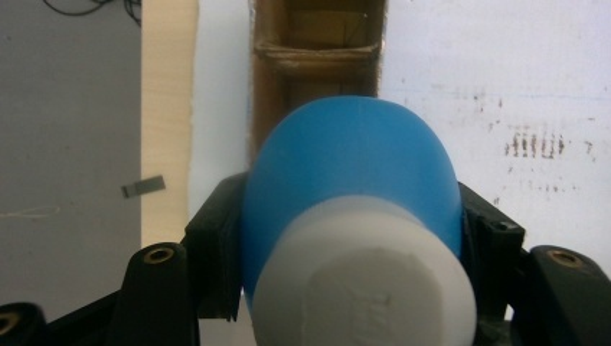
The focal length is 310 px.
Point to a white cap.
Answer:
(365,281)

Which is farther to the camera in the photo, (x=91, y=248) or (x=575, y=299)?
(x=91, y=248)

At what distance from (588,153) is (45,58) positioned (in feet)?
4.983

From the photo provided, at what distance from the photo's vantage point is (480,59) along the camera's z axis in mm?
392

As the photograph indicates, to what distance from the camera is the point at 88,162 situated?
112.8cm

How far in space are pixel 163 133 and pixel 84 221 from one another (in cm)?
96.7

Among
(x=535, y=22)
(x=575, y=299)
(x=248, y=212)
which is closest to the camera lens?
(x=575, y=299)

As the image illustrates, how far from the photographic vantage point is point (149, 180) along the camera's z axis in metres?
0.460

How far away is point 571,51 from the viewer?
38.4 cm

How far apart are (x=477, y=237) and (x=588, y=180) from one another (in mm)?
452

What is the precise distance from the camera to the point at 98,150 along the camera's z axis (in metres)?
1.121

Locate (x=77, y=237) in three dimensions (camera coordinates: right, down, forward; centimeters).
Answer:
(-85.7, 23.9, 116.2)

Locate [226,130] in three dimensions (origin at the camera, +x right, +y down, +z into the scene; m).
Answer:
(-0.108, -0.059, 0.428)

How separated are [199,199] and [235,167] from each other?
2.79 inches

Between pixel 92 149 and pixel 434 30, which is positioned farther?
pixel 92 149

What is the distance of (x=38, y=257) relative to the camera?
3.876 ft

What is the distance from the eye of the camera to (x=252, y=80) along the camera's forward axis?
0.252 metres

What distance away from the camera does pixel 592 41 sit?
1.252 feet
